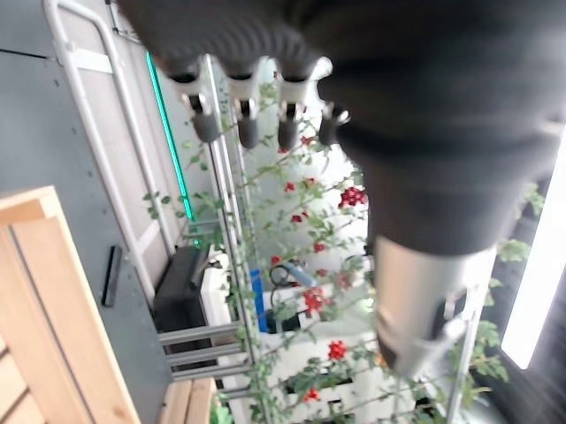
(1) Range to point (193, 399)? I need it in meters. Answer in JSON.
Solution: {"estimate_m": 0.875}
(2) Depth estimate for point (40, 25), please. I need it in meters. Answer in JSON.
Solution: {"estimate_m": 0.468}
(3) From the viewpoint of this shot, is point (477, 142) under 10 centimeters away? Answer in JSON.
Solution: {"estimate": true}
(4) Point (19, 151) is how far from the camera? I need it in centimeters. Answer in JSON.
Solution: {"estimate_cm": 40.7}
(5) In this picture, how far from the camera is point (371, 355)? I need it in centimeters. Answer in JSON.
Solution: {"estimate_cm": 115.4}
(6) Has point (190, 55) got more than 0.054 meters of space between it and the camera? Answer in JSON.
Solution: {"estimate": true}
